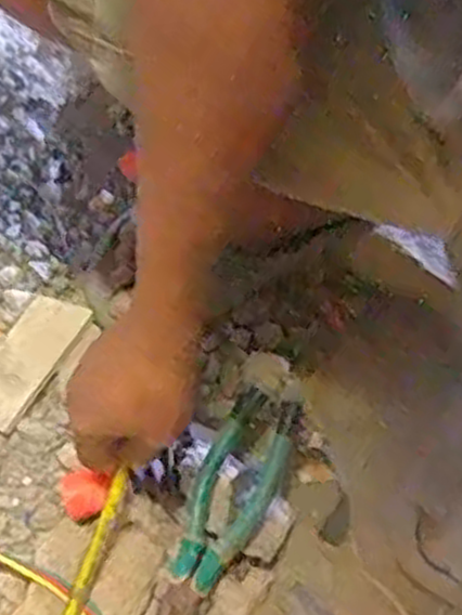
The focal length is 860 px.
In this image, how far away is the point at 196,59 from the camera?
0.439m

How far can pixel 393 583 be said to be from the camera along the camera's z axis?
2.132 feet

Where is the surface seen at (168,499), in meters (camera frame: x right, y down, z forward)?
(-0.049, 0.150, 0.668)

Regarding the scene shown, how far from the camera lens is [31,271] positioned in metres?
0.725

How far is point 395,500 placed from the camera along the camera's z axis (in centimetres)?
67.0

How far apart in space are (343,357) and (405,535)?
5.71 inches

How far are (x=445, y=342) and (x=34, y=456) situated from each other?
336 millimetres

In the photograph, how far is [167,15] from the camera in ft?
1.389

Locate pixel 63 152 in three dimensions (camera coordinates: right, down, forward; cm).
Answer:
(-15.0, -13.9, 77.0)

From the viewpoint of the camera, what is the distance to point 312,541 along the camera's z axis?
66.3cm

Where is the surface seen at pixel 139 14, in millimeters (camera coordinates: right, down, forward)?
(-45, -142, 422)

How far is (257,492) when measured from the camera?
638 millimetres

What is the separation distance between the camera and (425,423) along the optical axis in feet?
2.231

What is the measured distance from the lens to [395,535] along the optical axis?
66.2cm
